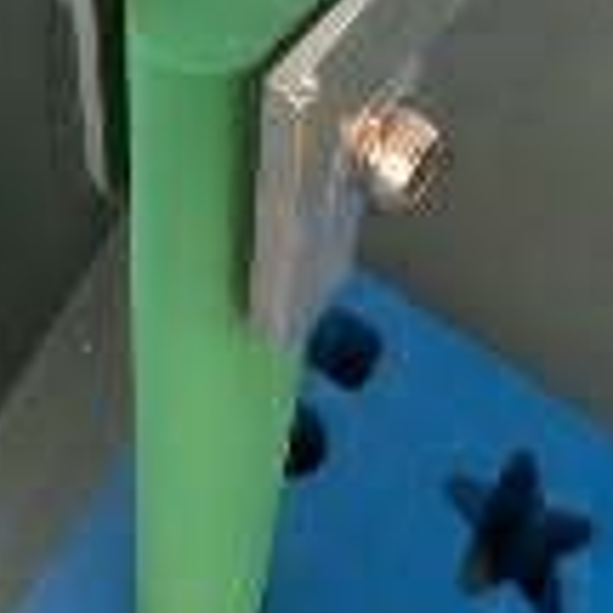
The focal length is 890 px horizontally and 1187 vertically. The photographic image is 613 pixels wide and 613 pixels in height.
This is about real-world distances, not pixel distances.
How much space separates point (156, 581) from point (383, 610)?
0.093m

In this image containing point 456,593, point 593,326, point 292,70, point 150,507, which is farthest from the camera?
point 593,326

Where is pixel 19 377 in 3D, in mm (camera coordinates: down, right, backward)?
(21, -116, -347)

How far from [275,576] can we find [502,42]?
0.176 meters

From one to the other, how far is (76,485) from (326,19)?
247 mm

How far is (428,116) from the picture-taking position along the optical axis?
0.360 m

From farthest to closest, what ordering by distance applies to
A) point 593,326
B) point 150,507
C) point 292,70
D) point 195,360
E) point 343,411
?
point 593,326, point 343,411, point 150,507, point 195,360, point 292,70

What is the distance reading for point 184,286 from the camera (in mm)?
137

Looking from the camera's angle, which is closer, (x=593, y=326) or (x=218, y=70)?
(x=218, y=70)

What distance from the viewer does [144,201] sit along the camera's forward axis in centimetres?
13.1

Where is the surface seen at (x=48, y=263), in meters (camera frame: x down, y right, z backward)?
(-0.013, -0.105, -0.353)

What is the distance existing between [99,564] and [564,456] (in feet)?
0.495

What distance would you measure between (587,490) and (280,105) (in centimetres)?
21.4

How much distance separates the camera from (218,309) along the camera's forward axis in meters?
0.140

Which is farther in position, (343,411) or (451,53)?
(451,53)

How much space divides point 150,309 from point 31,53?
20.9 cm

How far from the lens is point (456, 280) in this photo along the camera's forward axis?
364mm

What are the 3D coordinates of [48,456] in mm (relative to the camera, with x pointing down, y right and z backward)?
(44, -100, -334)

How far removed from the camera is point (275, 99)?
0.365ft

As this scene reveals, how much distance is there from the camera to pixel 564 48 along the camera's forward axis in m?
0.344

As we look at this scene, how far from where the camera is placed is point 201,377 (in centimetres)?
14.9

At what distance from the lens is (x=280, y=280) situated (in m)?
0.126

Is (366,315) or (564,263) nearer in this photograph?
(366,315)
